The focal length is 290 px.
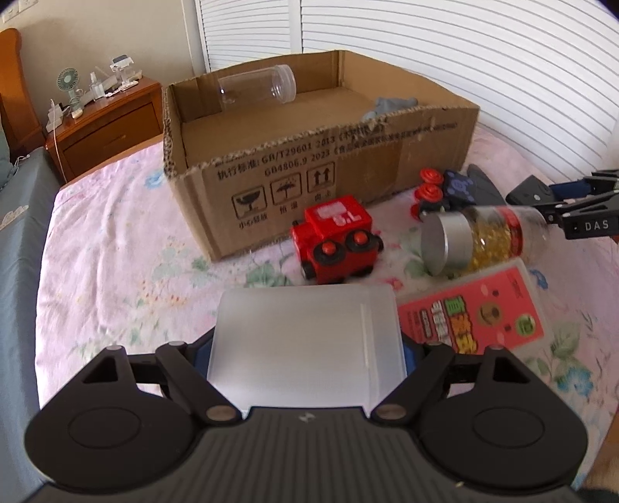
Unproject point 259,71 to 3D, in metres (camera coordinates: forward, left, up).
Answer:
(0.289, 0.057, 0.225)

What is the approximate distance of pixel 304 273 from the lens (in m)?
0.17

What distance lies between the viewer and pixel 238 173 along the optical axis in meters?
0.15

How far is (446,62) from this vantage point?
1.284 feet

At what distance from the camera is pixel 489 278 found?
5.40 inches

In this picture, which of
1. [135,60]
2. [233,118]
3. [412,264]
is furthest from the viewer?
[135,60]

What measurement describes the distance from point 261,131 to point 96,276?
0.706 feet

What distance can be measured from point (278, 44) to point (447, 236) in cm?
86.3

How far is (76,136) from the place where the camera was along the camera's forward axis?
67.1 centimetres

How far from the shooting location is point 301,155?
158 mm

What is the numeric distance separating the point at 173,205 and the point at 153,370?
190mm

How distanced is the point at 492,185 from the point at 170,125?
286mm

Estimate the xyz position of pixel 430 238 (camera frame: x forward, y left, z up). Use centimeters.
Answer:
(17.2, -7.9, 1.4)

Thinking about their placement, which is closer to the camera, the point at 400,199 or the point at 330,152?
the point at 330,152

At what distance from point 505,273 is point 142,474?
0.17 metres

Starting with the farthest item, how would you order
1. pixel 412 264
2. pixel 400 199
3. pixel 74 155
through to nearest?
pixel 74 155
pixel 400 199
pixel 412 264

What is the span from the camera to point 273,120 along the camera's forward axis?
0.979 feet

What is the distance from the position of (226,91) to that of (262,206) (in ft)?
0.67

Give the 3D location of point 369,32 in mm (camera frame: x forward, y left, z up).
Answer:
(463, -134, 485)

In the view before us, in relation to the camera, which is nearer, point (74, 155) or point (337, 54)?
point (337, 54)

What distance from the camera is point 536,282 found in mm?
170

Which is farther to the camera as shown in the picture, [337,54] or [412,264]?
[337,54]

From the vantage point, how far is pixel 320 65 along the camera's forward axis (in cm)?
33.9
